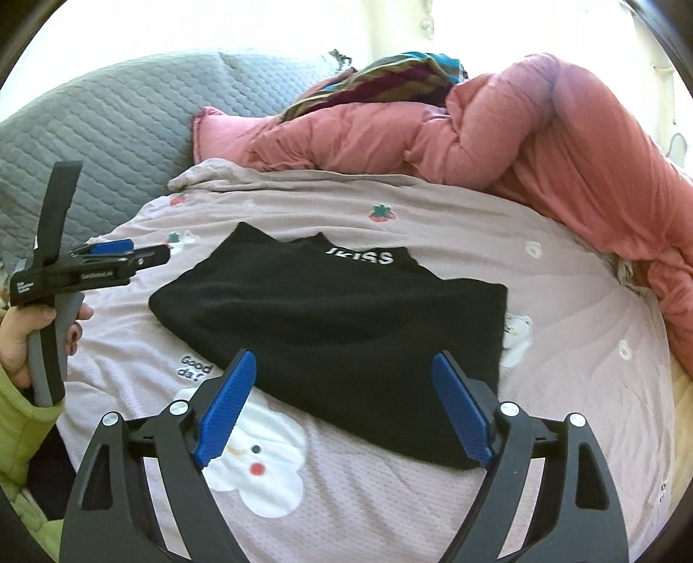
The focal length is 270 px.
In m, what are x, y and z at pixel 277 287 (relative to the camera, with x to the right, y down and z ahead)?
(-0.081, 0.004, 0.316)

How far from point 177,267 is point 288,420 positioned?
0.342 m

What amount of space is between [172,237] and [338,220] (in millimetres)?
355

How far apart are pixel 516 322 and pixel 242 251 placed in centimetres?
38.4

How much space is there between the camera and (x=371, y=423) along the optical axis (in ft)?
0.632

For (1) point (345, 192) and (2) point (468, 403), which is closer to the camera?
(2) point (468, 403)

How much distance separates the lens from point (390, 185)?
524 millimetres

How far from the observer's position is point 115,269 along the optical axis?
0.451ft

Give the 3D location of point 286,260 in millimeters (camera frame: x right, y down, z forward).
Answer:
(-80, -34, 363)

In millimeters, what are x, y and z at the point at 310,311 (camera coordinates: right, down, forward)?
(-37, 29, 287)

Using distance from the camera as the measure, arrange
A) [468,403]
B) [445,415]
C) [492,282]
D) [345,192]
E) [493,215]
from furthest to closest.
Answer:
1. [345,192]
2. [493,215]
3. [492,282]
4. [445,415]
5. [468,403]

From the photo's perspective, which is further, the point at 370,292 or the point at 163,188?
the point at 163,188

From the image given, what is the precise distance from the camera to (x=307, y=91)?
0.681 metres

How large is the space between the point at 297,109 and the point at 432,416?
752mm

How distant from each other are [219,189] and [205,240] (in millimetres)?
269

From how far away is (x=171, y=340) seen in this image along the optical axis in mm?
266

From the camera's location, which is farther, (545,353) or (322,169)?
(322,169)

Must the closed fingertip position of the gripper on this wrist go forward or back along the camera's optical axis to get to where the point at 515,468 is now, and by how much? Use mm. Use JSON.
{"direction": "back", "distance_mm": 84}

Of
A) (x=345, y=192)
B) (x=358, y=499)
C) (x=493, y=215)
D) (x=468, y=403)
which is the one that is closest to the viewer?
(x=468, y=403)

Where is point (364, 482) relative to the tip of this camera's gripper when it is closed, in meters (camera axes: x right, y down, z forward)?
(0.014, 0.108, 0.026)

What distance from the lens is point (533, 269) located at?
0.333 meters

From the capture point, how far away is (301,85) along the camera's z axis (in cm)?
112.9

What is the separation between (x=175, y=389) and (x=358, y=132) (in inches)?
22.55

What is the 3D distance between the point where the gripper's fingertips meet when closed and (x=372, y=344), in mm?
129

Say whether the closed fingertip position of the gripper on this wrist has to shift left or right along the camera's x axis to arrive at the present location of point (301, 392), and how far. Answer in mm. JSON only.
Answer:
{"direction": "left", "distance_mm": 38}

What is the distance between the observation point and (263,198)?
0.568 metres

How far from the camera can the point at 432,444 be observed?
0.175 m
